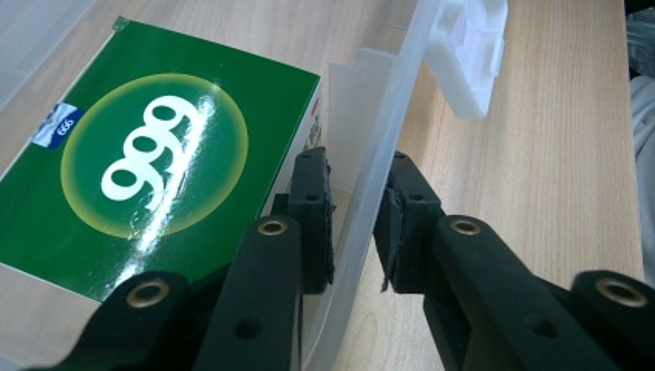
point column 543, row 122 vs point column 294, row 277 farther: point column 543, row 122
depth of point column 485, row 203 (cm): 17.6
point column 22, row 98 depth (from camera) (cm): 19.6
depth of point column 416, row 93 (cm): 20.1
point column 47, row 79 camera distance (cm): 20.1
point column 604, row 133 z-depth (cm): 19.2
